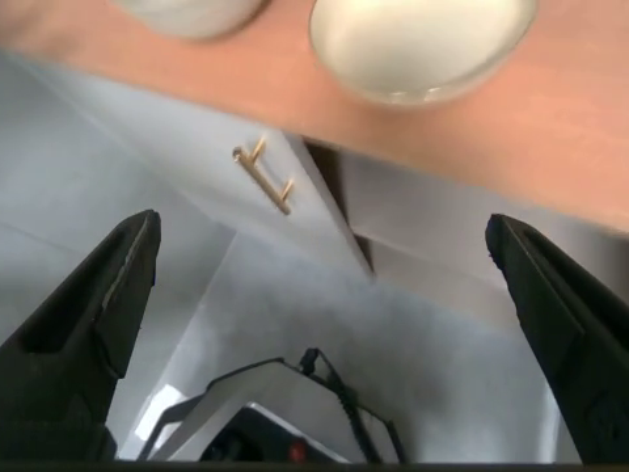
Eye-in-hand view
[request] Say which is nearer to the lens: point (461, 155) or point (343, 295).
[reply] point (461, 155)
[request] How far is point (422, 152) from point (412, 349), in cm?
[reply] 74.5 cm
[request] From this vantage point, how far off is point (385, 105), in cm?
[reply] 29.6 cm
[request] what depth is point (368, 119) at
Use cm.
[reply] 29.9 cm
